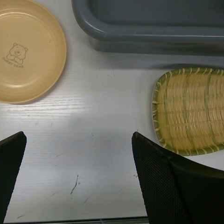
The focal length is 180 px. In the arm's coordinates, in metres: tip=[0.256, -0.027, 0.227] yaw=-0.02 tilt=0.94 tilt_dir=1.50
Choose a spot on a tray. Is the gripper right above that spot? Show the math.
Tray: at (194, 112)
Going straight down, the gripper lands at: (74, 128)
Gap right in the image ~ 0.243 m
Gap up in the image ~ 0.034 m
Image right, in the arm's axes = (cos(yaw), sin(yaw)) = (cos(-0.02), sin(-0.02)) = (1.000, -0.020)
Image up, in the arm's axes = (-sin(yaw), cos(yaw)) = (0.020, 1.000)
Move = gap right * image right + gap up * image up = 0.243 * (1.000, -0.020) + 0.034 * (0.020, 1.000) = (0.244, 0.029) m
Target = tip + move = (0.256, -0.027) + (0.244, 0.029) = (0.500, 0.002) m
Length of the move = sqrt(0.244**2 + 0.029**2) = 0.246 m
Lined up (within 0.02 m)? 0.246 >= 0.02, so no
